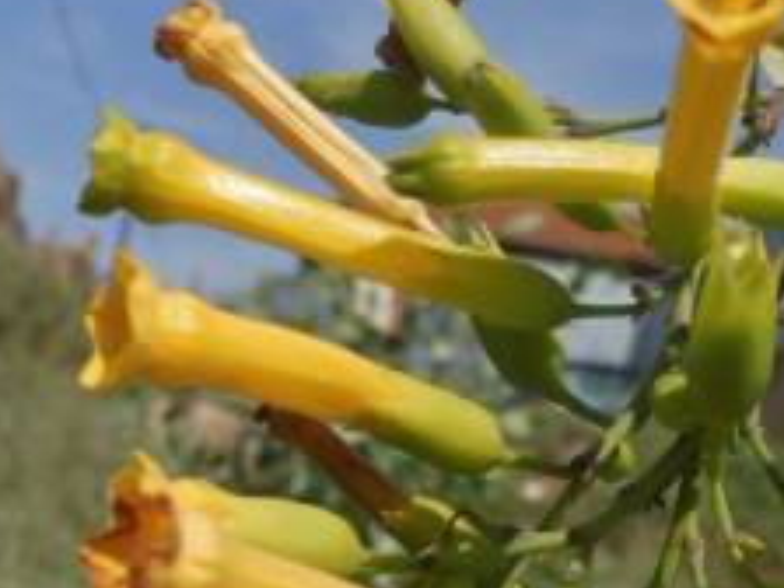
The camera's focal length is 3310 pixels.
Input: The flower bud near (603, 176) — depth?
Output: approximately 25.3 cm
Input: I want to know how far the green flower tube near (309, 225) is from the camera.
Output: approximately 26.0 cm
Input: I want to know how far the spot at (274, 568) is from the camera.
Output: approximately 24.2 cm
